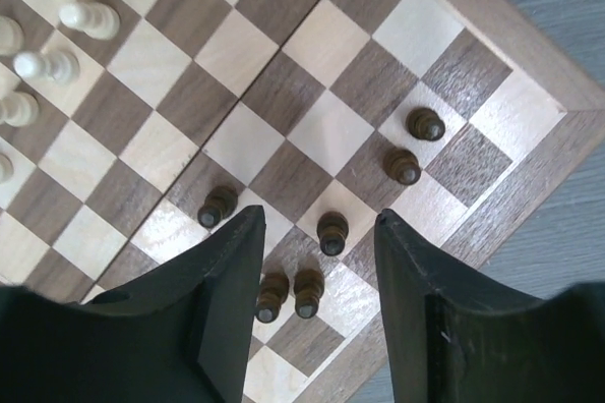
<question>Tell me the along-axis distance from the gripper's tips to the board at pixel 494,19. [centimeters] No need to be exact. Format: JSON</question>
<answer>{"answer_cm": 9}</answer>
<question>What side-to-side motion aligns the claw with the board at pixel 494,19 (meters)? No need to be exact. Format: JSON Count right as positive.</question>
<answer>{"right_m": 0.08}</answer>
